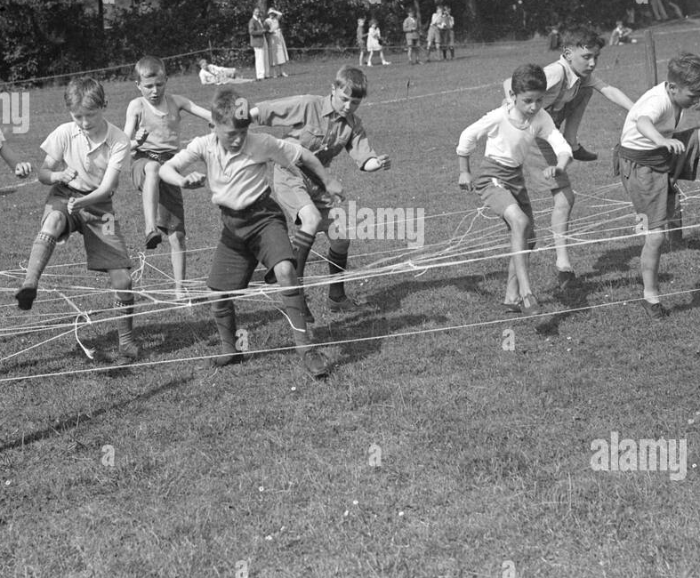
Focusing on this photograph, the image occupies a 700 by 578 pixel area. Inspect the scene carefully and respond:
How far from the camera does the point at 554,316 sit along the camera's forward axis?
7503mm

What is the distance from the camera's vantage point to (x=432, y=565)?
4563 millimetres

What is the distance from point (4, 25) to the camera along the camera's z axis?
33.4 metres

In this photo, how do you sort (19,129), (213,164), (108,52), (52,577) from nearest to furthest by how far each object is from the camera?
(52,577), (213,164), (19,129), (108,52)

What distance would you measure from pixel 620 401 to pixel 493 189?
199 centimetres

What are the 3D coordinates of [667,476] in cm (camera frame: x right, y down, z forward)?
(146, 86, 519)

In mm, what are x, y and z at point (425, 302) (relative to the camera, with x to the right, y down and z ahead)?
(544, 99, 8142)

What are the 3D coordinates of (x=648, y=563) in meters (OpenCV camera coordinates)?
(1.18, 1.08, 4.45)

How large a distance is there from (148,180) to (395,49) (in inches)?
1168

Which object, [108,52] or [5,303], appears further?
[108,52]

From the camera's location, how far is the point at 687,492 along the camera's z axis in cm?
500

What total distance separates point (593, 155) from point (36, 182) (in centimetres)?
879

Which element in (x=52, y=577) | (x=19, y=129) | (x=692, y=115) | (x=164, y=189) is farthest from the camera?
(x=19, y=129)

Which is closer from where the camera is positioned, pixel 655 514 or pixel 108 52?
pixel 655 514

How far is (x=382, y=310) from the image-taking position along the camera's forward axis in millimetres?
8041

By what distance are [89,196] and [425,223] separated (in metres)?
4.14

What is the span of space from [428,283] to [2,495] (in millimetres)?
4021

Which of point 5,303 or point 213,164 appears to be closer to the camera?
point 213,164

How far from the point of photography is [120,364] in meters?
7.26

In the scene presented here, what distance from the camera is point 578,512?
4905mm

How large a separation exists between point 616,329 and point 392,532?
2889 millimetres

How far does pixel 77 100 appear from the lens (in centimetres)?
733

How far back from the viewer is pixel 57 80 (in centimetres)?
3231
